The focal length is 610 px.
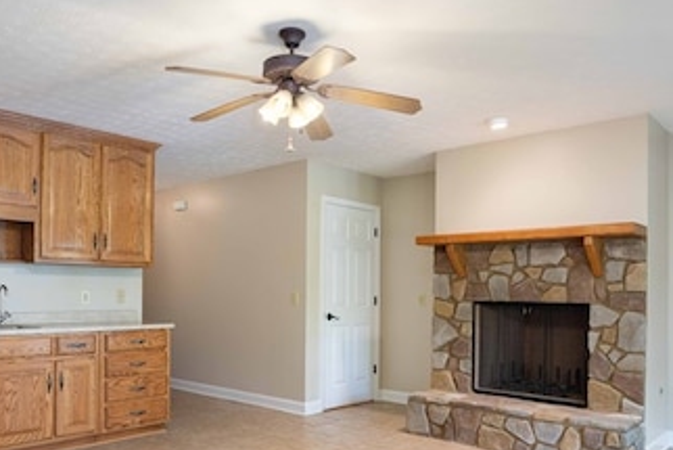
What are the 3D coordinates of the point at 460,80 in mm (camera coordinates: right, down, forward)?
(706, -812, 3664)

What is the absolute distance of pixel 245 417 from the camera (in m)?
5.37

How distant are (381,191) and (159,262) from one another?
2777 mm

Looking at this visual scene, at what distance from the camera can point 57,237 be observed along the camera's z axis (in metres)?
4.46

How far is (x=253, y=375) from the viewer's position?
598 centimetres

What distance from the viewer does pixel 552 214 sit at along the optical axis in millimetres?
4694

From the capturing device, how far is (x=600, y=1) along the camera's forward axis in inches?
108

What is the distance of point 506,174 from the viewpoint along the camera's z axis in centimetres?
495

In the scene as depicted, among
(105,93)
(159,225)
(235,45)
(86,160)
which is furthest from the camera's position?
(159,225)

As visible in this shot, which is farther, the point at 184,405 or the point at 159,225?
the point at 159,225

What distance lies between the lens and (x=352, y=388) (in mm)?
6063

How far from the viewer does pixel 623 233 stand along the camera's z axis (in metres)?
4.12

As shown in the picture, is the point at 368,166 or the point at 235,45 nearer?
the point at 235,45

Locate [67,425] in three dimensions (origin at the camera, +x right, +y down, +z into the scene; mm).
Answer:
(-1923, 1436, 4154)

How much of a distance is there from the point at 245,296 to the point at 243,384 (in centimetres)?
90

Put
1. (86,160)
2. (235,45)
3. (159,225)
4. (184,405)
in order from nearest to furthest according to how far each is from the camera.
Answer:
(235,45)
(86,160)
(184,405)
(159,225)

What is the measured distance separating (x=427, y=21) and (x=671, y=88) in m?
1.83

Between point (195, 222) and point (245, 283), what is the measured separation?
1.08 m

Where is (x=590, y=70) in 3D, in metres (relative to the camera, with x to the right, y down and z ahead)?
(1.38, -0.83, 3.53)

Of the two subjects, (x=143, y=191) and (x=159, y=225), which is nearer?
(x=143, y=191)

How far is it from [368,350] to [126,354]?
104 inches

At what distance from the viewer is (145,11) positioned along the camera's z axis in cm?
281

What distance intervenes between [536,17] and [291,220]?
3.28 m
